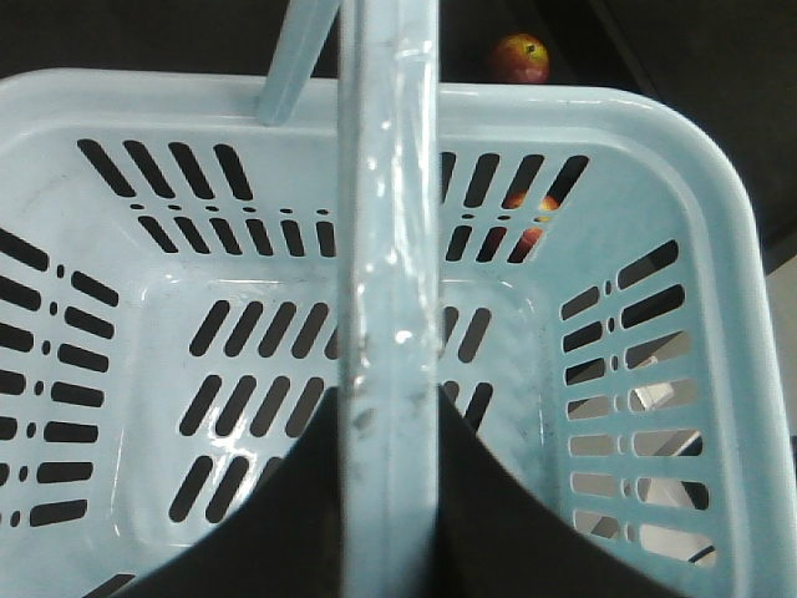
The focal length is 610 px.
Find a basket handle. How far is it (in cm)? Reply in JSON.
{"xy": [303, 34], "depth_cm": 17.0}
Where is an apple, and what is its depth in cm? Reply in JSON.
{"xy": [518, 59], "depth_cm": 68.5}
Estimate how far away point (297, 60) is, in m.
0.18
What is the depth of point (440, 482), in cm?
8.0
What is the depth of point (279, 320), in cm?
33.5
